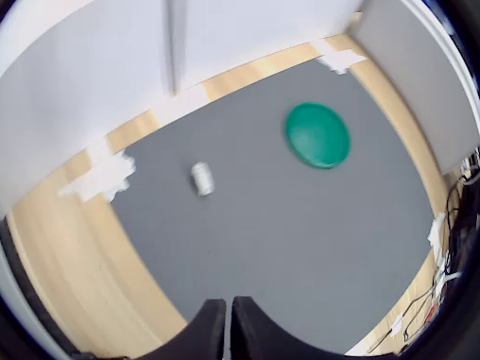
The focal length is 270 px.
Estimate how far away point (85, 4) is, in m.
0.111
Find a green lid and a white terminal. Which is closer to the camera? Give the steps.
Green lid: pixel (317, 134), depth ≈ 30.2 cm
White terminal: pixel (202, 180), depth ≈ 25.2 cm
Comparison: 25.2 < 30.2
Answer: white terminal
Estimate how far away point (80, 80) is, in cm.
17.6
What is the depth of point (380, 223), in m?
0.271
